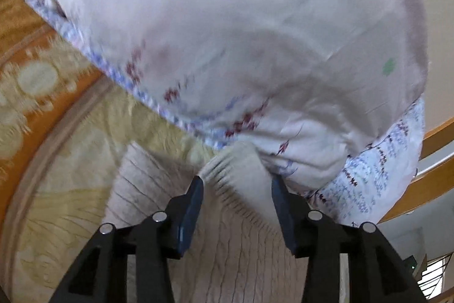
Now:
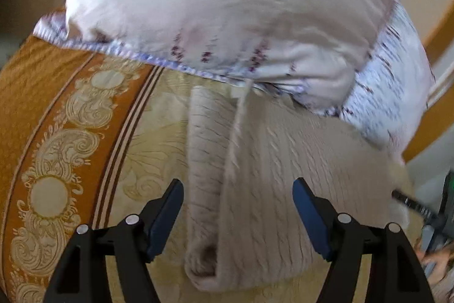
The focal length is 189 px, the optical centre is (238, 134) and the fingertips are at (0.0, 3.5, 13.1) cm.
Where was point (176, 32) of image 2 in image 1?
[136, 44]
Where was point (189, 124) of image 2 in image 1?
[112, 195]
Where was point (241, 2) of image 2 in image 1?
[259, 36]
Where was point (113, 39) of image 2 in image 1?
[67, 18]
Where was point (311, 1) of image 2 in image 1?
[354, 74]
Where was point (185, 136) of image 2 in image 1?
[102, 213]
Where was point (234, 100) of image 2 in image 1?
[191, 168]
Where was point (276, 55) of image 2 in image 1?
[269, 127]
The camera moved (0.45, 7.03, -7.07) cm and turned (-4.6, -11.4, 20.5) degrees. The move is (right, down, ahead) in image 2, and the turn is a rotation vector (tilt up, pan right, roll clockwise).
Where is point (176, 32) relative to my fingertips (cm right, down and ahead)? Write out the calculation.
Same point in image 1: (136, 44)
Lens distortion: too large to triangulate
Estimated depth ≈ 18.1 cm
Right of the camera ≈ -6.9 cm
Down from the camera ≈ -11.5 cm
From the fingertips = (right, down, depth) - fingertips = (-6.9, -11.5, 18.1) - (0.0, 3.5, 13.1) = (-6.9, -15.0, 5.0) cm
Between the fingers? no
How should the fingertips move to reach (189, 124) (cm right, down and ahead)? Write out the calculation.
Same point in image 1: (112, 195)
Lens distortion: too large to triangulate
Estimated depth ≈ 18.3 cm
Right of the camera ≈ -4.9 cm
Down from the camera ≈ -1.0 cm
From the fingertips = (right, down, depth) - fingertips = (-4.9, -1.0, 18.3) - (0.0, 3.5, 13.1) = (-4.9, -4.5, 5.2) cm
Between the fingers? no
